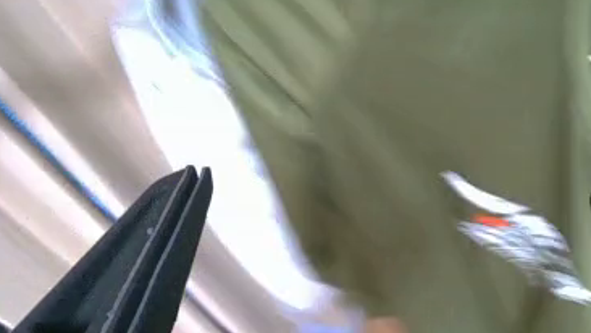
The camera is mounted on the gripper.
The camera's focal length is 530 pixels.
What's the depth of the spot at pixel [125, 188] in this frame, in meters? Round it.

0.81 meters.

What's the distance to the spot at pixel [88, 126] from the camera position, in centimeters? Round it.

I'd say 75 centimeters.

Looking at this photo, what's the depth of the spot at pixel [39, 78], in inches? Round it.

27 inches, roughly.

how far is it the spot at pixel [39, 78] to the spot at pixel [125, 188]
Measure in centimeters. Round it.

Estimated: 19 centimeters.

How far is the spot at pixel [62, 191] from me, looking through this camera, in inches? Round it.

The depth is 30 inches.

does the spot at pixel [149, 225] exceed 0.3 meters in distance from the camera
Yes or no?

no

